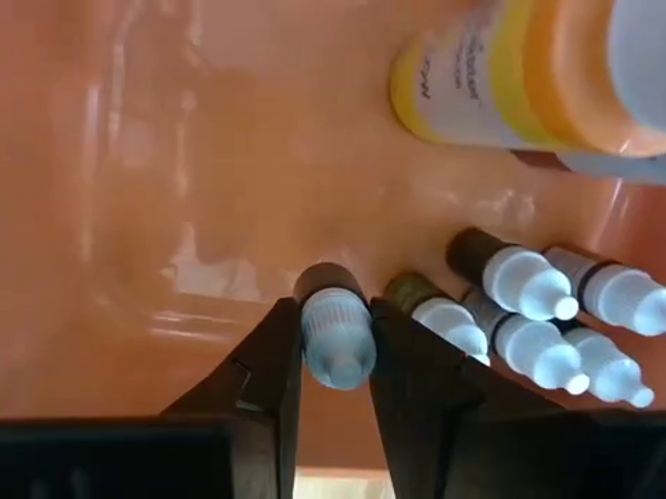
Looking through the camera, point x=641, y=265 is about 16 centimeters away.
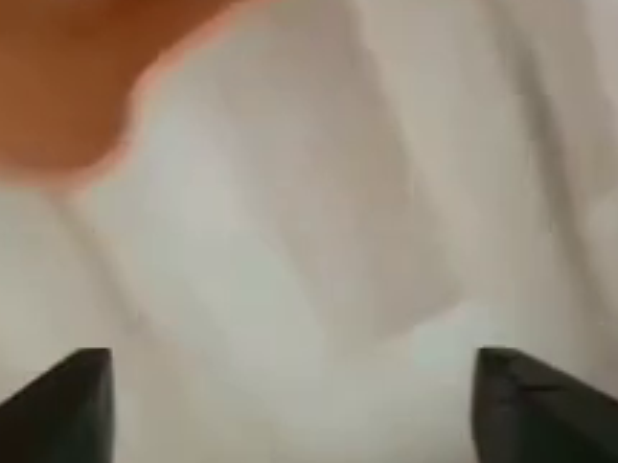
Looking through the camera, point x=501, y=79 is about 27 centimeters away.
